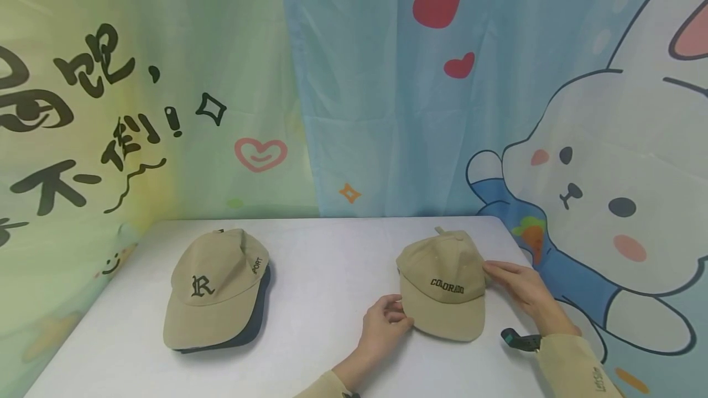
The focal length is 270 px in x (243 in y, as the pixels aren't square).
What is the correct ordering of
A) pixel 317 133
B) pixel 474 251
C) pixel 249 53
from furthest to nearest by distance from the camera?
pixel 317 133 > pixel 474 251 > pixel 249 53

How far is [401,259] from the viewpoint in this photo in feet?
1.999

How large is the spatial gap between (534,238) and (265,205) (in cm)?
72.7

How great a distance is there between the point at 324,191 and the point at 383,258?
0.807ft

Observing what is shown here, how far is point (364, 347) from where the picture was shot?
1.478 ft

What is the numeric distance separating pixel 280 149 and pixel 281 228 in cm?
24.6

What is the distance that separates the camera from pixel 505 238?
0.701 meters

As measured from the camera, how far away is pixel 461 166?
0.693m

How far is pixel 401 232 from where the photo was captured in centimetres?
73.9

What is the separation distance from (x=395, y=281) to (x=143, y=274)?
0.594 metres

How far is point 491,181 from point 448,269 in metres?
0.335

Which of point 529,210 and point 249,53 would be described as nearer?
point 249,53

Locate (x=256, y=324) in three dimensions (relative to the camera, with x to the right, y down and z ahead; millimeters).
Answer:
(-168, 267, 522)

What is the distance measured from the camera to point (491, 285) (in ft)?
1.930

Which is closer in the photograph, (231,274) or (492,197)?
(231,274)

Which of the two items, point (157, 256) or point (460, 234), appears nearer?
point (460, 234)

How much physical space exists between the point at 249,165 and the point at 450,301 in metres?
0.573

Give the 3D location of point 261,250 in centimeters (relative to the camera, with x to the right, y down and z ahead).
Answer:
(-18.2, 12.4, 59.9)

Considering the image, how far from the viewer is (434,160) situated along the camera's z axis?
0.671 metres

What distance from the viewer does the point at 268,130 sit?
0.630 meters

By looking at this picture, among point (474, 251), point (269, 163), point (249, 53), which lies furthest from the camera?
point (269, 163)

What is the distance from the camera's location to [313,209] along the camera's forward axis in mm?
780

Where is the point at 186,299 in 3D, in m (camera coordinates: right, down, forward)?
(-0.289, 0.204, 0.500)
